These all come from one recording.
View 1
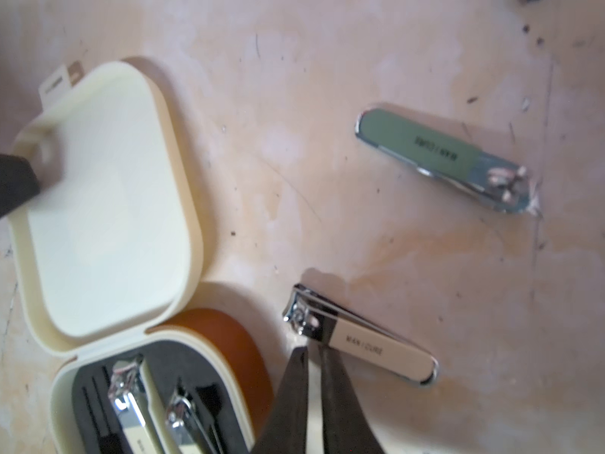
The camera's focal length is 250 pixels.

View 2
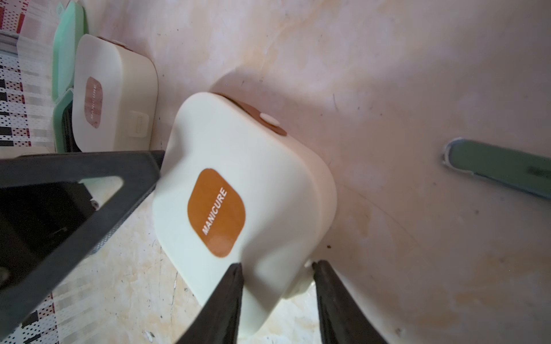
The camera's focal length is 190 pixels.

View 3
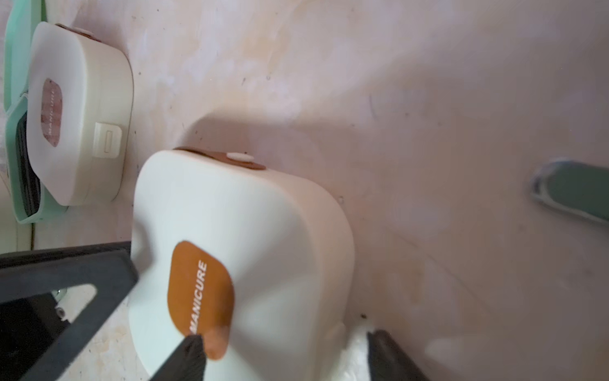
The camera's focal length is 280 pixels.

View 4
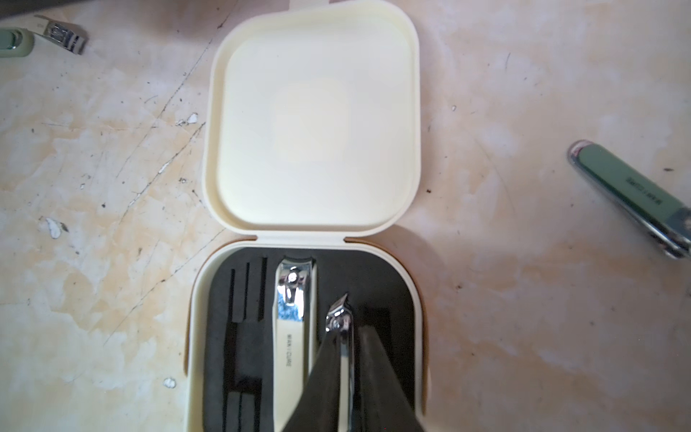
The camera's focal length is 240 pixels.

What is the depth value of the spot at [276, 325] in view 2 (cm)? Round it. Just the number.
12

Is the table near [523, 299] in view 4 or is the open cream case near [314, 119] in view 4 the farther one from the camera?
open cream case

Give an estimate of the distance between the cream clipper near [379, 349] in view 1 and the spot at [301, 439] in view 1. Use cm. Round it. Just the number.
4

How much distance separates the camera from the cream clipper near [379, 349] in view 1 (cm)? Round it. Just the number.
10

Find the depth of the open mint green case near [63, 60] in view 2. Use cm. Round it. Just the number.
28

